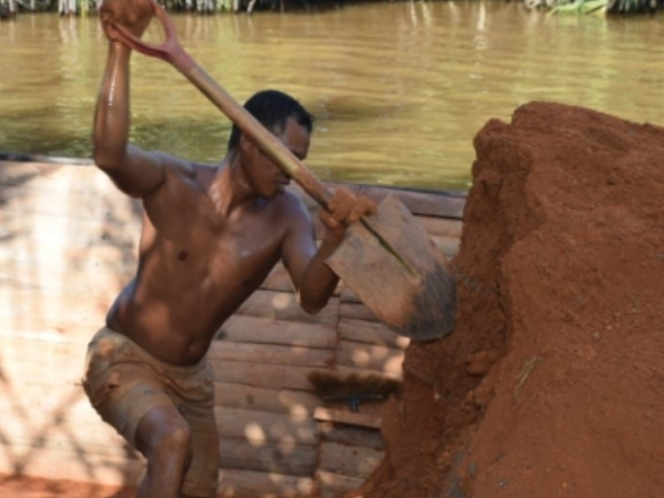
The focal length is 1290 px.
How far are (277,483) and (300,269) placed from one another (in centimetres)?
140

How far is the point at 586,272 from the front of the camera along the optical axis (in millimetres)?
3079

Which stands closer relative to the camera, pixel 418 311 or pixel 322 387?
pixel 418 311

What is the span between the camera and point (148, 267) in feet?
12.2

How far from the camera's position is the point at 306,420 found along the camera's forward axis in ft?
15.8

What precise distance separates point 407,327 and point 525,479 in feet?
2.60

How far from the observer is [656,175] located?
11.0 ft

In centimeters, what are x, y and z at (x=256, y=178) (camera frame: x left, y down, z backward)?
(21, -20, -360)

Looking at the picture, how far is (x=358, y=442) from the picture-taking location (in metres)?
4.74

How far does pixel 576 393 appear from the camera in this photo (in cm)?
285

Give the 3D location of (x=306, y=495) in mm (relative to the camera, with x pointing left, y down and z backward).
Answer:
(93, 908, -4748)

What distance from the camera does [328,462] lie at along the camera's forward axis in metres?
4.76

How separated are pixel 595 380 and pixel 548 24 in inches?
499

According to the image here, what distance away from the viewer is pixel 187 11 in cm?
1580

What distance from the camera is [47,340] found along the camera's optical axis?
503cm

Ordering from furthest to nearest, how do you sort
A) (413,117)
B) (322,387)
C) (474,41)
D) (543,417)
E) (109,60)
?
1. (474,41)
2. (413,117)
3. (322,387)
4. (109,60)
5. (543,417)

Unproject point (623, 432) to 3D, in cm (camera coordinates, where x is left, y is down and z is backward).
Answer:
(-61, 39, -274)

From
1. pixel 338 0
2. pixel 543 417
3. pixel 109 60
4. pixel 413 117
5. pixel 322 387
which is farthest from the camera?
pixel 338 0

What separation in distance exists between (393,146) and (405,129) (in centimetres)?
63

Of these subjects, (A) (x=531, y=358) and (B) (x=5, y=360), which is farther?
(B) (x=5, y=360)

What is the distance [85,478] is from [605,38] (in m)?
10.3

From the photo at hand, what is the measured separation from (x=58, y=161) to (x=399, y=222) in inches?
84.4

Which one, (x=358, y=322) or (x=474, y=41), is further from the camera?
(x=474, y=41)
